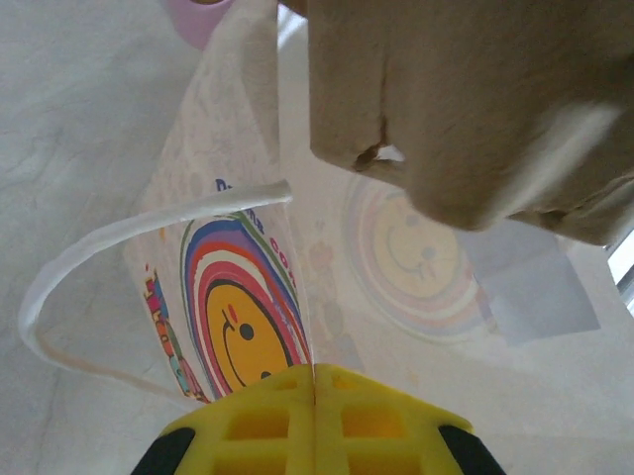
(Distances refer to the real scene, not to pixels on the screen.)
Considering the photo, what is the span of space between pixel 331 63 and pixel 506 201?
43 millimetres

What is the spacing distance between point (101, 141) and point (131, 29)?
0.140 meters

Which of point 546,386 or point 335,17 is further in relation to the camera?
point 546,386

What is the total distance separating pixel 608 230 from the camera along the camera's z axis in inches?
3.14

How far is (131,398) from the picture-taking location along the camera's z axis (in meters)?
0.350

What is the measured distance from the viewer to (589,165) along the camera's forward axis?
0.194 feet

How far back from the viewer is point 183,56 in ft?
1.407

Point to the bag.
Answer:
[238, 327]

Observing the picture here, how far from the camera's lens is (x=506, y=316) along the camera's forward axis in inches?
14.30

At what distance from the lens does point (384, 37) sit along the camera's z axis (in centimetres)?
6.5

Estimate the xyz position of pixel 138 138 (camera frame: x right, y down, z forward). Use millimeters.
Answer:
(-182, -106, 407)

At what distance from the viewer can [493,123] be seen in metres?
0.053

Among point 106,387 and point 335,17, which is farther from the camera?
point 106,387

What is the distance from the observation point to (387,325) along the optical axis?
1.195ft

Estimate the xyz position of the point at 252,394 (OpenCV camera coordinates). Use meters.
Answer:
(-0.011, 0.030, 0.074)

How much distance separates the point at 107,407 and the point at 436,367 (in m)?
0.301

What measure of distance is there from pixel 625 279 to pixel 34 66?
0.654 meters

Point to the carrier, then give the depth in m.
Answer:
[466, 99], 0.054 m
